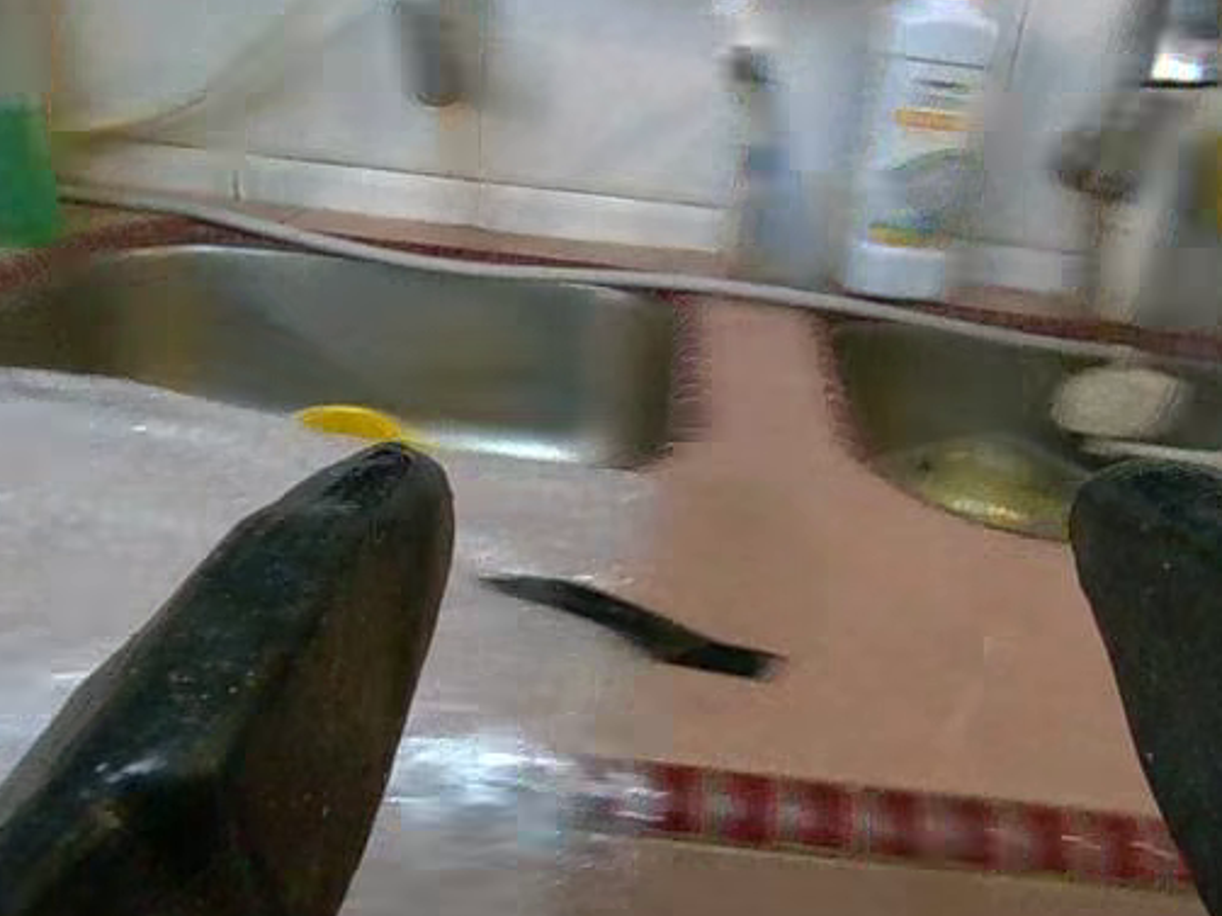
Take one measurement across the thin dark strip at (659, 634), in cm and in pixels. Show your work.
Actual span ~ 8.9 cm
Edge pixels: (500, 573), (767, 677)
Span in pixels = sqrt((767 - 500)**2 + (677 - 573)**2) = 287 px
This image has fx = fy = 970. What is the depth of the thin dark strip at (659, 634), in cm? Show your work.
Depth = focal length * actual span / span in pixels = 970 * 8.9 / 287 = 30.1 cm
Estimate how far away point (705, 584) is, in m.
0.340
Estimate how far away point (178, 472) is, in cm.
32.3
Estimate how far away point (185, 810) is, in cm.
5.5
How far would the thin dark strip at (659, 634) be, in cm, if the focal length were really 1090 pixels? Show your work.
Depth = focal length * actual span / span in pixels = 1090 * 8.9 / 287 = 33.8 cm
